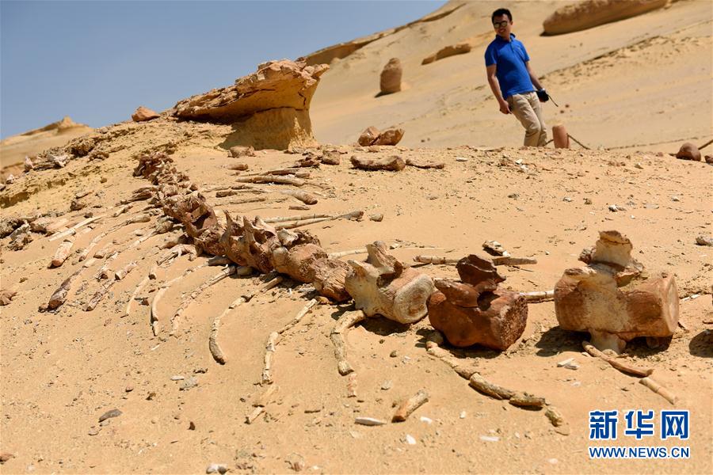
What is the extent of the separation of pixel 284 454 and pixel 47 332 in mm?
2806

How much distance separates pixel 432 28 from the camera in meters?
35.5

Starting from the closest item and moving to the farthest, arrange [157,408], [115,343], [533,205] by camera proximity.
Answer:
[157,408], [115,343], [533,205]

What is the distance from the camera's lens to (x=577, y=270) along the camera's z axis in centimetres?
293

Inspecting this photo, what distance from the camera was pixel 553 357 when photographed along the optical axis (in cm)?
296

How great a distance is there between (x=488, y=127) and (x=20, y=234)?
11850 millimetres

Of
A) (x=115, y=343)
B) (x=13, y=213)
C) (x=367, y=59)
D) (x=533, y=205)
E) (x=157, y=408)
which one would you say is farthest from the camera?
(x=367, y=59)

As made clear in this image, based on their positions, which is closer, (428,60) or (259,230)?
(259,230)

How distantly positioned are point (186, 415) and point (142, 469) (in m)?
0.38

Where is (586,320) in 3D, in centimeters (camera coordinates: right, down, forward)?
(111, 40, 300)

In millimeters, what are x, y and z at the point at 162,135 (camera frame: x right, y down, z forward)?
(-2513, -1315, 8023)

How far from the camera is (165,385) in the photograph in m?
3.39

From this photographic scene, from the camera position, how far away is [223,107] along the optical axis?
8.20 metres

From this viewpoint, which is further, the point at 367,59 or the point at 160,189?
the point at 367,59

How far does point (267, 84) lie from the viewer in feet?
25.6

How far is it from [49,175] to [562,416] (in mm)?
7601

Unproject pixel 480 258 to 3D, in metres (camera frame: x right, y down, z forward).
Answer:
(0.63, 0.11, 3.13)

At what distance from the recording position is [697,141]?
9500mm

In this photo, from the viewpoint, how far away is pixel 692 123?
35.9 feet

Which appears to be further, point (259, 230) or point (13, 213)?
point (13, 213)

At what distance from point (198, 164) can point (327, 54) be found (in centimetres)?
3263

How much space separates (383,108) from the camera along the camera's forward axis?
25344 millimetres

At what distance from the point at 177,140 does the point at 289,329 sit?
5.01m
